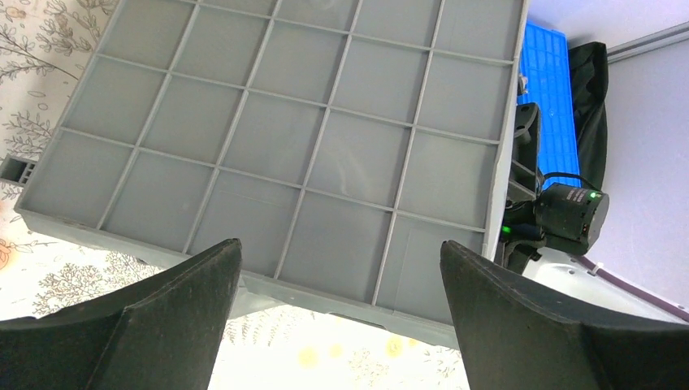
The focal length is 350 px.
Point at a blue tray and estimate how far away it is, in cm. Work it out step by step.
Pixel: (543, 65)
Opposite edges: (537, 26), (552, 171)
Size in pixels = √((552 - 537)² + (171 - 26)²) = 146 px
Real size ≈ 27.8 cm
Depth = focal length · real size / size in pixels = 350 · 27.8 / 146 = 66.6 cm
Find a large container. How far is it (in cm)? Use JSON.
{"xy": [292, 125], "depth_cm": 20.5}
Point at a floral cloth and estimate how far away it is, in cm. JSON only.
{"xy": [290, 347], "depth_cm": 42.8}
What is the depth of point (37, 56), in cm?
30.5
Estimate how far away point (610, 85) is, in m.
0.81
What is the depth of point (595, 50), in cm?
73.2
